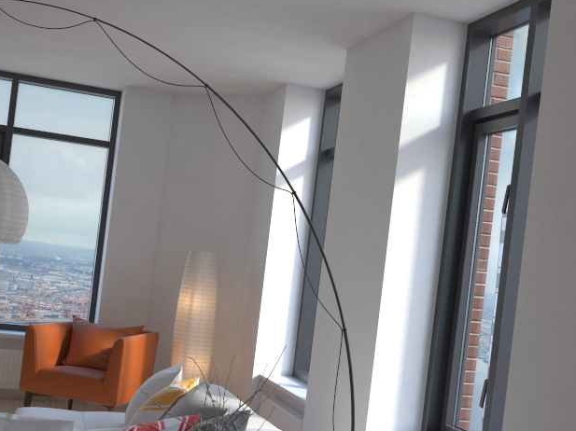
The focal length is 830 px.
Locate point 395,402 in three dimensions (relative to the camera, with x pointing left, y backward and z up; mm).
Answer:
(-601, -4590, -1049)

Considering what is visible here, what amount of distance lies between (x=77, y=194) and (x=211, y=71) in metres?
2.18

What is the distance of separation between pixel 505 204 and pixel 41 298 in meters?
5.21

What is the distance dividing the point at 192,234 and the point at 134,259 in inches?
24.3

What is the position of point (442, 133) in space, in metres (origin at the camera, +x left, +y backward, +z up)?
(-0.87, -4.71, 0.46)

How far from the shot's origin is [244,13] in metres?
5.08

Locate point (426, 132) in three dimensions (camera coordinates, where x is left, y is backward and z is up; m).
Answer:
(-0.78, -4.68, 0.47)

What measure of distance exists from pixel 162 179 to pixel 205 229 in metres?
0.69

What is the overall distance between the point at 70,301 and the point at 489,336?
16.0 ft

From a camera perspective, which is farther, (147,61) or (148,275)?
(148,275)

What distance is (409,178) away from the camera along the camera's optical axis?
464cm

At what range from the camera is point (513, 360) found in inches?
130

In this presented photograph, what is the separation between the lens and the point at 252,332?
22.6 ft

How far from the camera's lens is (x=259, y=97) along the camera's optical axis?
749 cm

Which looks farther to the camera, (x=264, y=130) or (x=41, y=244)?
(x=41, y=244)

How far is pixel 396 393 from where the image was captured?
459cm

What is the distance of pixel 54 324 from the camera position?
6.95 meters

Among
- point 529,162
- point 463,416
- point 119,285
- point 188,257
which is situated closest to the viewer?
point 529,162

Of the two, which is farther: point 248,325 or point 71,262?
point 71,262

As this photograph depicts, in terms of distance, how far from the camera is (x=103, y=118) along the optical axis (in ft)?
26.8

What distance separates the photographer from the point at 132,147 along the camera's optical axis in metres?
7.79

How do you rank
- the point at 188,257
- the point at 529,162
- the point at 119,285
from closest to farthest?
1. the point at 529,162
2. the point at 188,257
3. the point at 119,285

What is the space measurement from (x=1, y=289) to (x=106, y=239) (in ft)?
3.73
